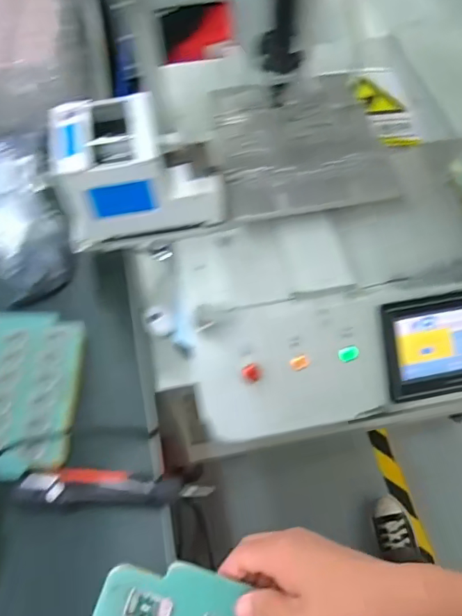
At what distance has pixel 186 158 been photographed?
2.245 feet

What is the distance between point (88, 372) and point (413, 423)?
38.86 inches

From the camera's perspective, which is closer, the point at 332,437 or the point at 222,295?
the point at 222,295

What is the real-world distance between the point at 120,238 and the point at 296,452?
2.751 feet

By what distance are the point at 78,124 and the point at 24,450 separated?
0.42 metres

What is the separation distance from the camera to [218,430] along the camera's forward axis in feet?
2.14

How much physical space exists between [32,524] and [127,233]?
410 mm

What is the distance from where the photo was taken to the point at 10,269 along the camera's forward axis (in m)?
0.74

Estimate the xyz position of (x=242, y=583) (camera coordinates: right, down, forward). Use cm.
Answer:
(0.9, 20.8, 36.4)

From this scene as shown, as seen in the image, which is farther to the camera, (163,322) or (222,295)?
(163,322)

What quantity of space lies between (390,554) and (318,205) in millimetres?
906

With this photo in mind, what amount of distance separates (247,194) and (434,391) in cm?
39.1

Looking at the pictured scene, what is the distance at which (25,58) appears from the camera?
35.40 inches

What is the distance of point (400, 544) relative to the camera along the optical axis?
45.39 inches

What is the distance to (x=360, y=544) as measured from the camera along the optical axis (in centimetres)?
122.5

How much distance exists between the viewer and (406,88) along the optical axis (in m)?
0.87

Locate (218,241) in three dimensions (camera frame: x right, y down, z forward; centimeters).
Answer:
(-1.9, -9.7, 70.7)

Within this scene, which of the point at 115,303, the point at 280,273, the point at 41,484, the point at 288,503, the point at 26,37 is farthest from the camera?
the point at 288,503

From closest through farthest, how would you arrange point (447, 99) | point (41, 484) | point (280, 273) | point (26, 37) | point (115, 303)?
1. point (41, 484)
2. point (280, 273)
3. point (115, 303)
4. point (26, 37)
5. point (447, 99)

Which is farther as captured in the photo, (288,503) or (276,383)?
(288,503)

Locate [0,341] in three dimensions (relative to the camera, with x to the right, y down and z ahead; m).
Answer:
(-0.328, 0.047, 0.687)

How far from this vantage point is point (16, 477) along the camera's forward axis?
0.60 m

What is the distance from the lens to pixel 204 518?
123.5 centimetres
